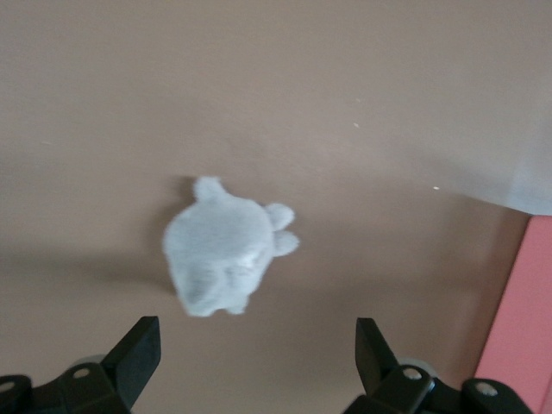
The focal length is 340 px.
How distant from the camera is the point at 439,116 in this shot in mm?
378

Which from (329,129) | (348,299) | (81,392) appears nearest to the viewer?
(81,392)

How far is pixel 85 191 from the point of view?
254 mm

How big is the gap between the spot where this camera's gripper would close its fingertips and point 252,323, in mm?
167

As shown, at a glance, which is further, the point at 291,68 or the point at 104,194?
the point at 291,68

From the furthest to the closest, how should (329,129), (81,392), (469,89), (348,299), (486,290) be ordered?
1. (486,290)
2. (469,89)
3. (348,299)
4. (329,129)
5. (81,392)

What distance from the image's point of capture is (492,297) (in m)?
0.463

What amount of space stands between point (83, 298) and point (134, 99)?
0.162 meters

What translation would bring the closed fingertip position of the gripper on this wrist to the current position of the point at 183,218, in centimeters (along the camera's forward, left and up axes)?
(8.3, 6.0, 5.6)

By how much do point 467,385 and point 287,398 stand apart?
0.976ft

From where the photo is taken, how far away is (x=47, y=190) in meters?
0.244

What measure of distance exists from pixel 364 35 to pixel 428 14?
87mm

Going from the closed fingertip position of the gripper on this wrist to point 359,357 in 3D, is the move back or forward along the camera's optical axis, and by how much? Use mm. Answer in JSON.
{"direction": "back", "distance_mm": 19}

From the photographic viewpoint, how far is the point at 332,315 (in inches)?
14.16

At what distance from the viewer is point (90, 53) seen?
9.56 inches

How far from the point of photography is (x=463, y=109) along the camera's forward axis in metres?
0.391

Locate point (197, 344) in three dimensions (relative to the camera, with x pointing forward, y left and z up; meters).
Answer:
(0.306, 0.074, -0.123)

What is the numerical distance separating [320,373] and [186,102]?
1.008 feet

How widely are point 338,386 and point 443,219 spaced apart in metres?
0.233

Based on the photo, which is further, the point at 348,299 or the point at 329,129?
the point at 348,299

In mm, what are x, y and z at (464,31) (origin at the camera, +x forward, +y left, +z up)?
(375, -210, 203)

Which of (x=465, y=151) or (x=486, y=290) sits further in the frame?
(x=486, y=290)

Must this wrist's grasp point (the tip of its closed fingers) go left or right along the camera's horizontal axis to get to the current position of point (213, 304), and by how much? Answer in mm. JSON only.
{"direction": "left", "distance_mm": 33}

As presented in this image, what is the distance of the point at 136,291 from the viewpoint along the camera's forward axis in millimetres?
279

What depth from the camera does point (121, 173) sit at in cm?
26.2

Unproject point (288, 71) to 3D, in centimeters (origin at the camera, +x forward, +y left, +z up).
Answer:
(30.2, -0.9, 12.7)

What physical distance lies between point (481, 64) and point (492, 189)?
0.155 meters
